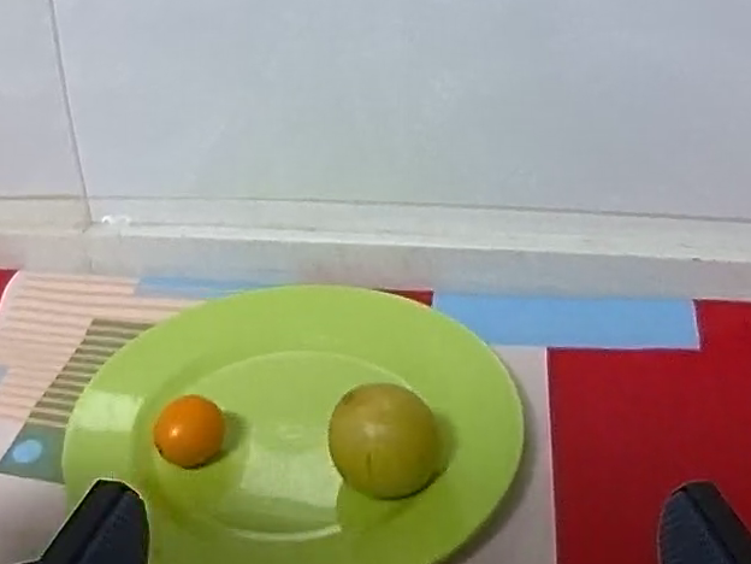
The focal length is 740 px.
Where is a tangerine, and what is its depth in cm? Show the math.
Pixel: (189, 429)
Edge pixels: (160, 411), (223, 455)
Span in the image = sqrt((223 - 160)^2 + (455 - 411)^2) = 77 px
Actual span: about 3.5 cm
Distance from the camera = focal length * actual span / span in the image = 740 * 3.5 / 77 = 33.6 cm
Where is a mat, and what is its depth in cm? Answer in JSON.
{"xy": [731, 415], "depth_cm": 35.4}
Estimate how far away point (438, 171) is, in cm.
42.7
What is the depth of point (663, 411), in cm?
36.1
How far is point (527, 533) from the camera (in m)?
0.305
